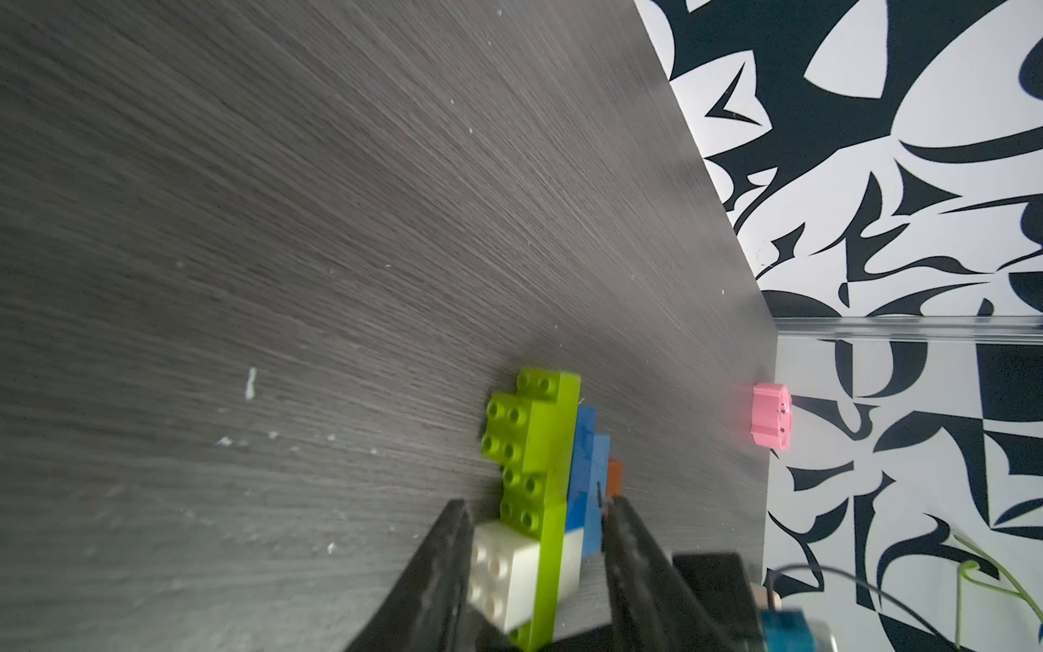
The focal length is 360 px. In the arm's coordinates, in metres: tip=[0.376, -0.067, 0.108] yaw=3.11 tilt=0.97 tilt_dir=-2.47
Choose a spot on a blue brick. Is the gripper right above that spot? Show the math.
Blue brick: pixel (603, 442)
Spot straight below the gripper: (376, 456)
Gap right in the picture ≈ 0.128 m
Gap up in the picture ≈ -0.012 m (measured in the arm's xy plane; from this camera angle, the point appears above the landing spot)
Picture right, in the arm's axes = (cos(yaw), sin(yaw)) = (cos(3.11), sin(3.11)) = (-1.000, 0.032)
Picture up, in the arm's axes = (-sin(yaw), cos(yaw)) = (-0.032, -1.000)
Move = gap right × picture right + gap up × picture up = 0.128 × (-1.000, 0.032) + (-0.012) × (-0.032, -1.000) = (-0.128, 0.016) m
Target = tip + move = (0.376, -0.067) + (-0.128, 0.016) = (0.248, -0.051) m
Distance to move = √((-0.128)² + 0.016²) = 0.129 m
Lined up (within 0.02 m)? 0.129 ≥ 0.02, so no
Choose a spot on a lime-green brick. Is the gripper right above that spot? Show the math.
Lime-green brick: pixel (530, 428)
Spot straight below the gripper: (376, 456)
Gap right in the picture ≈ 0.064 m
Gap up in the picture ≈ 0.006 m
Picture right, in the arm's axes = (cos(yaw), sin(yaw)) = (cos(3.11), sin(3.11)) = (-1.000, 0.032)
Picture up, in the arm's axes = (-sin(yaw), cos(yaw)) = (-0.032, -1.000)
Move = gap right × picture right + gap up × picture up = 0.064 × (-1.000, 0.032) + 0.006 × (-0.032, -1.000) = (-0.064, -0.004) m
Target = tip + move = (0.376, -0.067) + (-0.064, -0.004) = (0.312, -0.071) m
Distance to move = √((-0.064)² + (-0.004)²) = 0.064 m
Lined up (within 0.02 m)? 0.064 ≥ 0.02, so no
